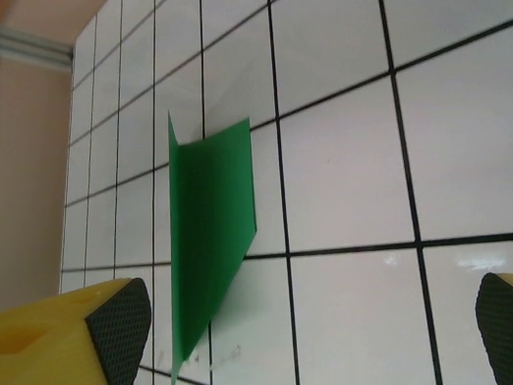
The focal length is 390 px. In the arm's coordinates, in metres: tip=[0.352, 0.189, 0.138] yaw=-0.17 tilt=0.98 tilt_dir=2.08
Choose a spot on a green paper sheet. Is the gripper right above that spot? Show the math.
Green paper sheet: at (211, 190)
Spot straight below the gripper: (494, 269)
Gap right in the picture: about -0.228 m
Gap up in the picture: about 0.061 m
Picture right, in the arm's axes = (cos(yaw), sin(yaw)) = (cos(-0.17), sin(-0.17)) = (0.986, -0.169)
Picture up, in the arm's axes = (-sin(yaw), cos(yaw)) = (0.169, 0.986)
Move = gap right * picture right + gap up * picture up = -0.228 * (0.986, -0.169) + 0.061 * (0.169, 0.986) = (-0.214, 0.099) m
New position = tip + move = (0.352, 0.189) + (-0.214, 0.099) = (0.138, 0.288) m
Distance to move = sqrt((-0.214)^2 + 0.099^2) = 0.236 m
Lined up (within 0.02 m)? 0.236 >= 0.02, so no
